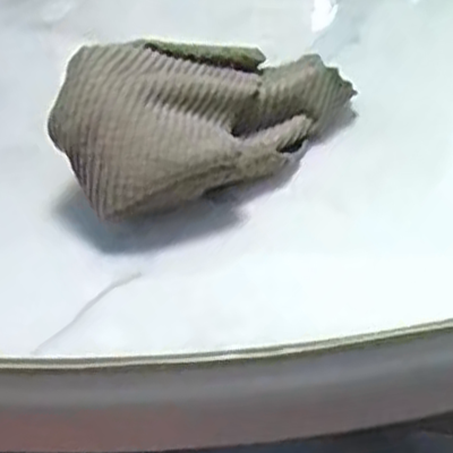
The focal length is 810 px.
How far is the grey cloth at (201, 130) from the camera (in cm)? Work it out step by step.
Endpoints: (53, 144), (342, 77)
Real size ≈ 14.3 cm
Apparent size = √((342 - 53)² + (144 - 77)²) = 297 px
Distance from the camera = focal length · real size / apparent size = 810 · 14.3 / 297 = 39.0 cm
